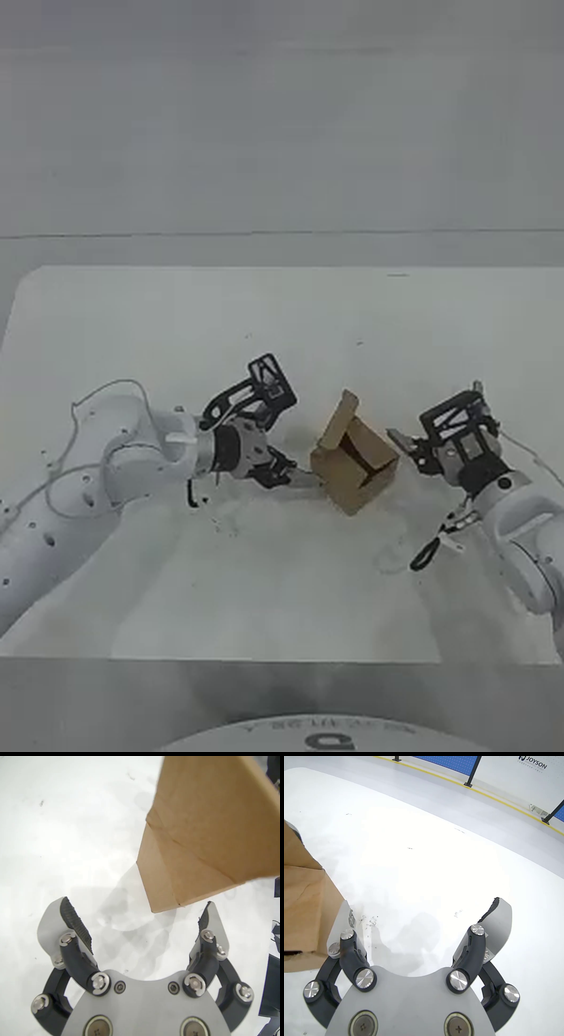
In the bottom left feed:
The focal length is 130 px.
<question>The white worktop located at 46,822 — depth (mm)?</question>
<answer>176 mm</answer>
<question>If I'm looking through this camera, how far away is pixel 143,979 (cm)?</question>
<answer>16.0 cm</answer>
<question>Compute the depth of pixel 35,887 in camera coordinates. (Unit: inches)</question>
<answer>6.1 in</answer>
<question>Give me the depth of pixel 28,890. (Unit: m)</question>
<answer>0.151 m</answer>
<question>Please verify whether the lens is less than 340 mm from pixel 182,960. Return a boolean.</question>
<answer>True</answer>
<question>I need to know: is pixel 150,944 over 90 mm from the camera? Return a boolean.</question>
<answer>True</answer>
